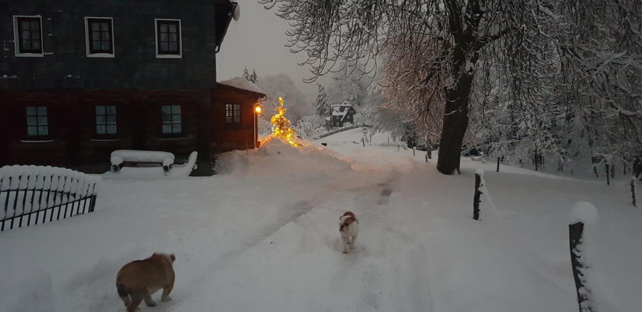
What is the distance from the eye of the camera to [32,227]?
5.88 meters

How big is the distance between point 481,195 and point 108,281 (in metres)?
8.07

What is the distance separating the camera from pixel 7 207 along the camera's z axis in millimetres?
6008

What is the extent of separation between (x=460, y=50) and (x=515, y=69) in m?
3.27

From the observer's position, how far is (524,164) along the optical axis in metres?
30.6

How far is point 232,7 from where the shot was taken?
1638 centimetres

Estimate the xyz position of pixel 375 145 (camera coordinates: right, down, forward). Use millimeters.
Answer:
(7621, -1440, 49688)

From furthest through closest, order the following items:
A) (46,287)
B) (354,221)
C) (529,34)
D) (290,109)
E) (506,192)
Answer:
1. (290,109)
2. (506,192)
3. (529,34)
4. (354,221)
5. (46,287)

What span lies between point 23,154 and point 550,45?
2038 centimetres

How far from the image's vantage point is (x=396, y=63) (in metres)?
14.6

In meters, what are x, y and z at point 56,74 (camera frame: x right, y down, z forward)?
(-11.02, -3.38, 14.80)

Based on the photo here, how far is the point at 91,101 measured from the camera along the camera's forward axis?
15406mm

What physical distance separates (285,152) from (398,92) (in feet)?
23.6

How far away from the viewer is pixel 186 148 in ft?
53.6

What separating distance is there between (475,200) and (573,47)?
6.09 meters

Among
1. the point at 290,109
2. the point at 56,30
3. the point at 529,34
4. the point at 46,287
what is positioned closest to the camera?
the point at 46,287

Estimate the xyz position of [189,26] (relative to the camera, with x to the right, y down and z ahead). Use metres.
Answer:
(-5.76, -5.70, 15.59)

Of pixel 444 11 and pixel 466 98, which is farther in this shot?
pixel 466 98

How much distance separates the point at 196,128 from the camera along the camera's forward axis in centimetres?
1639

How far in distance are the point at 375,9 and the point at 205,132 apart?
9.22 m

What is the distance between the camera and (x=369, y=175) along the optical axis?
16516 mm

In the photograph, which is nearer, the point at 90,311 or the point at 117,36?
the point at 90,311

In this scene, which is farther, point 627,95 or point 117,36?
point 117,36
